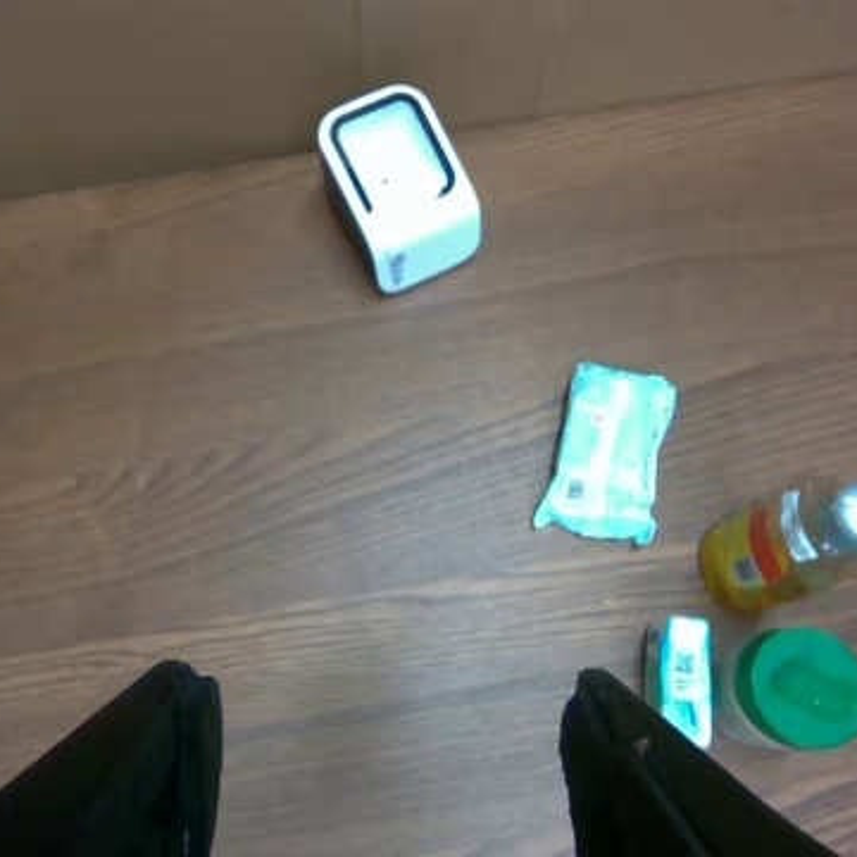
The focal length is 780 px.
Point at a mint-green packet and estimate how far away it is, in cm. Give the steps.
Location: (622, 403)
Opposite edges: (592, 535), (623, 372)
Size in the image = √((623 − 592)² + (535 − 372)²) = 166 px
Physical size ≈ 11.9 cm
Distance = focal length × physical size ÷ size in the image = 780 × 11.9 ÷ 166 = 55.9 cm
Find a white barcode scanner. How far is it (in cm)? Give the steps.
Location: (398, 186)
Opposite edges: (356, 100), (442, 271)
Size in the image = √((442 − 356)² + (271 − 100)²) = 191 px
Physical size ≈ 13.8 cm
Distance = focal length × physical size ÷ size in the image = 780 × 13.8 ÷ 191 = 56.4 cm
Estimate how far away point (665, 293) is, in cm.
60.6
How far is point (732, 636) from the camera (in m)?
0.516
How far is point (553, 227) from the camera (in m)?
0.628
